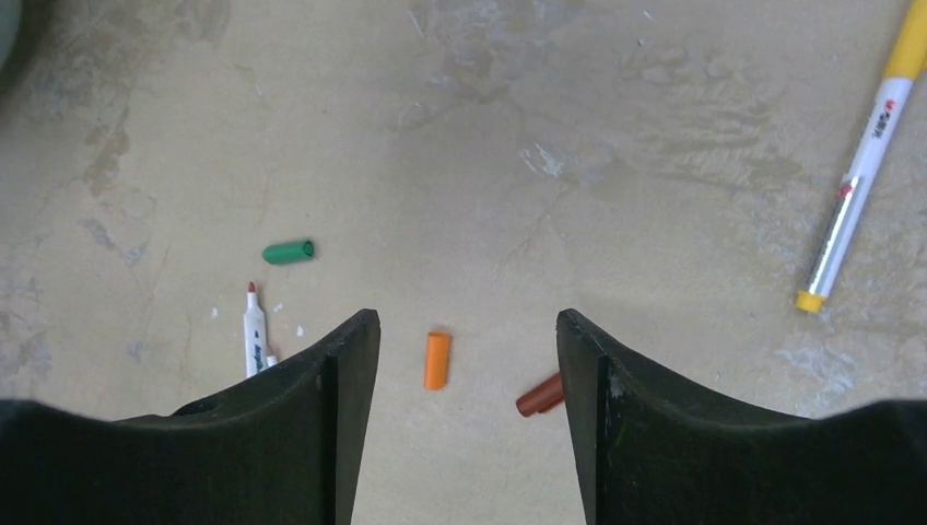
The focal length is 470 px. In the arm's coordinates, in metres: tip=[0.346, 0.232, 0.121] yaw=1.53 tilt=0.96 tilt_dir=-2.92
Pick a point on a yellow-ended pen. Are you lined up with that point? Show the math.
Yellow-ended pen: pixel (851, 190)
Where the gripper would land, going straight down: (539, 302)
Gap right in the image ≈ 0.135 m
Gap up in the image ≈ 0.050 m
Image right, in the arm's axes = (cos(yaw), sin(yaw)) = (cos(1.53), sin(1.53)) = (0.041, 0.999)
Image up, in the arm's axes = (-sin(yaw), cos(yaw)) = (-0.999, 0.041)
Move = gap right × image right + gap up × image up = 0.135 × (0.041, 0.999) + 0.050 × (-0.999, 0.041) = (-0.044, 0.137) m
Goal = tip + move = (0.346, 0.232) + (-0.044, 0.137) = (0.302, 0.369) m
Distance to move = √((-0.044)² + 0.137²) = 0.144 m
Lined up (within 0.02 m)? 0.144 ≥ 0.02, so no
